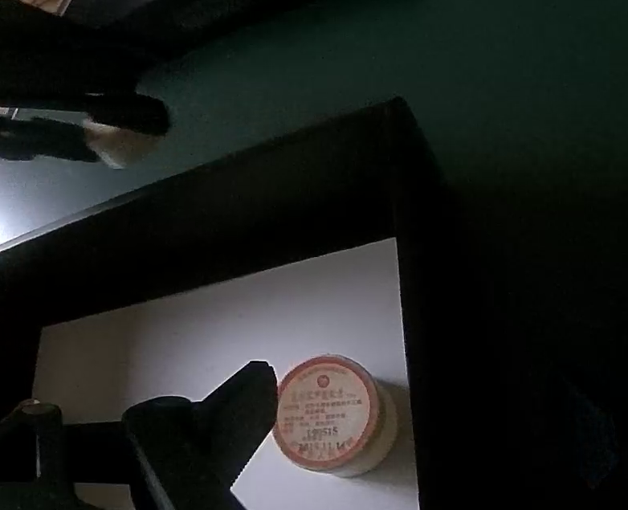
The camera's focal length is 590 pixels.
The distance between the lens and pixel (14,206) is 407 millimeters.
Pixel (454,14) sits 286 millimeters from the camera.
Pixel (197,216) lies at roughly 247 millimeters from the camera.
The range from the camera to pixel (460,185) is 238 millimeters.
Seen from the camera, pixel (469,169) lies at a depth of 239 millimeters.
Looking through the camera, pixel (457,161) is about 244 millimeters away.
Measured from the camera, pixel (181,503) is 70 millimeters away.
